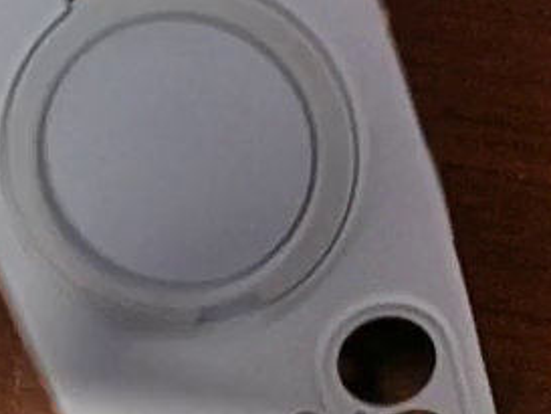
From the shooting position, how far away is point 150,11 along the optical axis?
0.334ft

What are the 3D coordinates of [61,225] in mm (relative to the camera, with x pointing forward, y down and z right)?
(111, 3, -36)

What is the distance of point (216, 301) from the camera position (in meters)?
0.111

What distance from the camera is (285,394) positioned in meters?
0.114

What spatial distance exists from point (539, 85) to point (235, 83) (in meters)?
0.053

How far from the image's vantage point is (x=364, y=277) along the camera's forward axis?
0.108 m

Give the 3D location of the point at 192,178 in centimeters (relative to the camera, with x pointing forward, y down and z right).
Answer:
(10.7, -0.4, -1.3)

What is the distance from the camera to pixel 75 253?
0.368 ft

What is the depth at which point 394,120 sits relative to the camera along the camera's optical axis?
10.3 centimetres

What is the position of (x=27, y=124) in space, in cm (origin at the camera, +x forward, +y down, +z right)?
(10.8, -1.3, -4.1)

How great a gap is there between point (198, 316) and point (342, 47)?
49 millimetres

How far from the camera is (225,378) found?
114 millimetres

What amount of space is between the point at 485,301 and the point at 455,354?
0.016 m

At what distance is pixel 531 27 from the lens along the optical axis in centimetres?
11.1

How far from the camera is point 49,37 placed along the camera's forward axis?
104mm

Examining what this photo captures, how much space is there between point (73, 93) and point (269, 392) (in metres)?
0.059

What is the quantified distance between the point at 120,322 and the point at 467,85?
2.84 inches

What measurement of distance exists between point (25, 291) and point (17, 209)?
1.5cm
